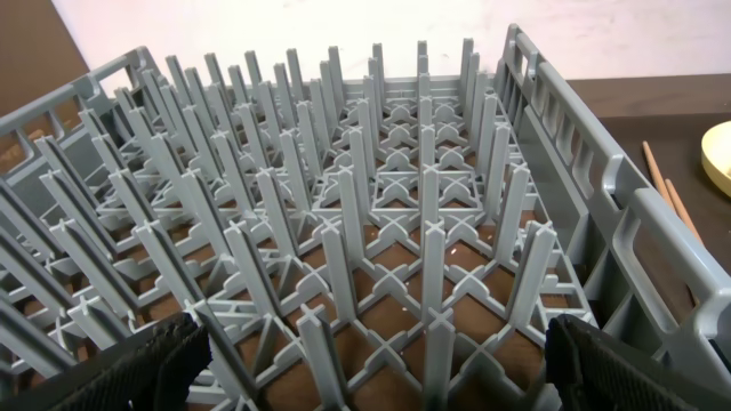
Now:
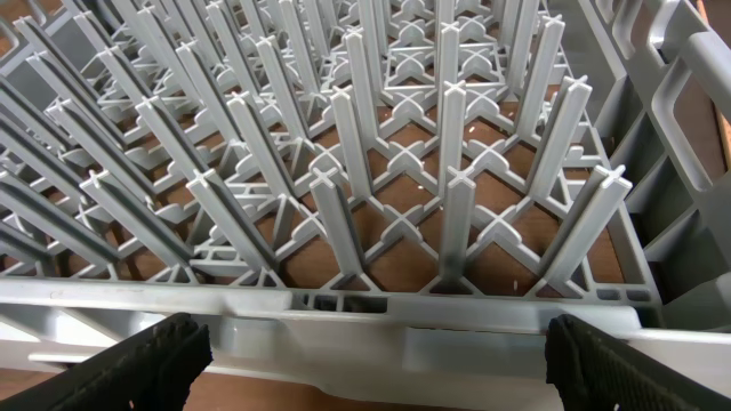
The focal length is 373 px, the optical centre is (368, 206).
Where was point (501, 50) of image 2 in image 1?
[479, 178]
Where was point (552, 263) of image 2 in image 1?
[536, 399]
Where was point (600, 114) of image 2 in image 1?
[570, 244]
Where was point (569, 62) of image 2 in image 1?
[539, 191]
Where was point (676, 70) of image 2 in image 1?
[629, 216]
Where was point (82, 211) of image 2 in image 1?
[59, 326]
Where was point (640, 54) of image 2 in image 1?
[597, 196]
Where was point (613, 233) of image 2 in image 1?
hidden
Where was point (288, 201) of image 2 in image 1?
[273, 321]
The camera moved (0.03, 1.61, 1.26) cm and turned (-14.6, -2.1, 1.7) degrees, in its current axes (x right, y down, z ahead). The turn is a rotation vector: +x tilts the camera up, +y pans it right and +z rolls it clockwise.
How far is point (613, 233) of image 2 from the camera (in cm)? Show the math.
Match in image 1: hidden, so can't triangulate
Estimated depth ~ 20.7 cm
